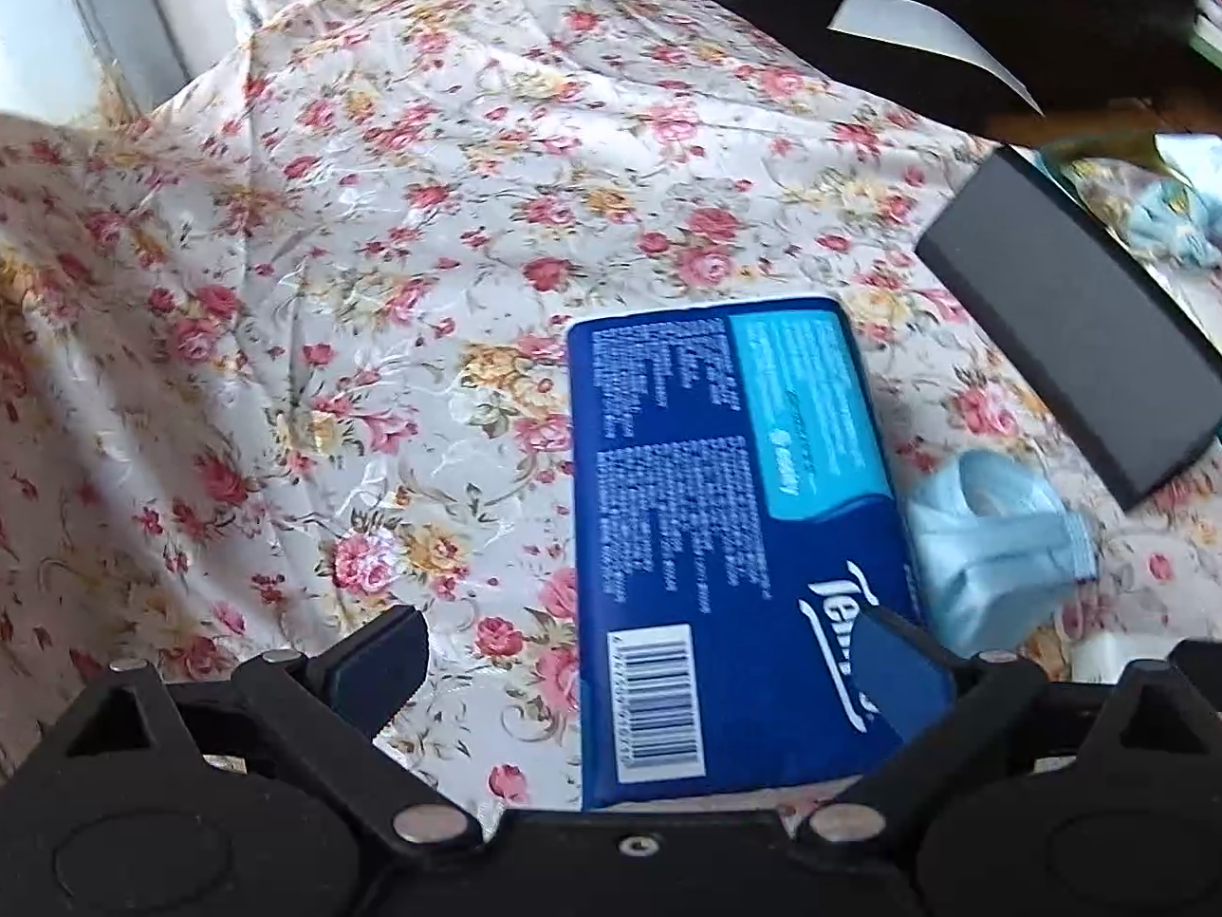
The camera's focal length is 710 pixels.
If this photo were rotated 90 degrees counterclockwise, would the blue tissue pack be above or below the light blue face mask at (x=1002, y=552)? below
Turn the photo upside down with a half-turn. Is the blue tissue pack then to the left or right of the light blue face mask? right
From the viewpoint of someone looking back toward the camera, is the cloth at (x=221, y=382) on their right or left? right
